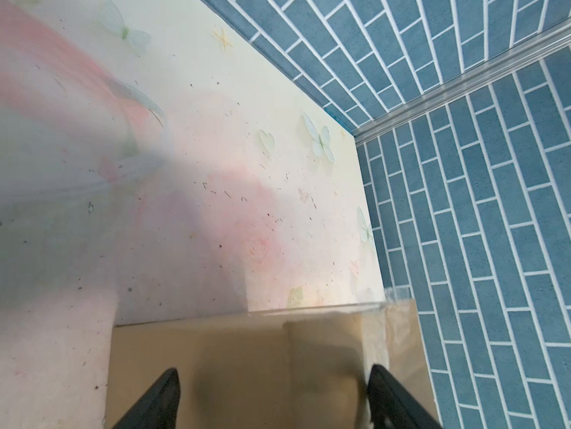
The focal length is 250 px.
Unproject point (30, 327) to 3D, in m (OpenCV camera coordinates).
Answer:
(-0.153, 0.063, 0.137)

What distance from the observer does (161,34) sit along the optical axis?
27.8cm

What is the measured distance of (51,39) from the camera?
0.628ft

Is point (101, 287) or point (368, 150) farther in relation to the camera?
point (368, 150)

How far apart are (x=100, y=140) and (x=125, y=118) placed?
32 mm

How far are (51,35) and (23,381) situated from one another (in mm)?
229

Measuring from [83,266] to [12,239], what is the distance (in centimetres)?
4.0

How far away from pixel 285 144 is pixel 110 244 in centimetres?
30.4

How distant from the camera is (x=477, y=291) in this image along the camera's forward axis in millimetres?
570

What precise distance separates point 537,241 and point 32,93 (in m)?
0.78

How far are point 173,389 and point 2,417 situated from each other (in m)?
0.13

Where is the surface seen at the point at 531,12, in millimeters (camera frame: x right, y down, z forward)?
(440, -336, 506)

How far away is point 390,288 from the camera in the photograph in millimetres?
684

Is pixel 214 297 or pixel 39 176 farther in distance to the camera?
pixel 214 297

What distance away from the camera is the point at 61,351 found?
0.474ft

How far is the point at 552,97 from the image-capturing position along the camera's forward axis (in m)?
0.55

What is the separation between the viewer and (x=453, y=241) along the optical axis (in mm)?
614

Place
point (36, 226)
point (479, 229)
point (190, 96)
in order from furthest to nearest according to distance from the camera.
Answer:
point (479, 229) > point (190, 96) > point (36, 226)

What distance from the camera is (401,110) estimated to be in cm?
70.5

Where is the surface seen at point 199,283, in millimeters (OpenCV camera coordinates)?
(-83, 63, 233)

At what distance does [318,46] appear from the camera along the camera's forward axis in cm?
48.6

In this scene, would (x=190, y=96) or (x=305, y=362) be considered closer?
(x=305, y=362)

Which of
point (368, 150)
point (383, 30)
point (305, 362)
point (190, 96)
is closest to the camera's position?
point (305, 362)
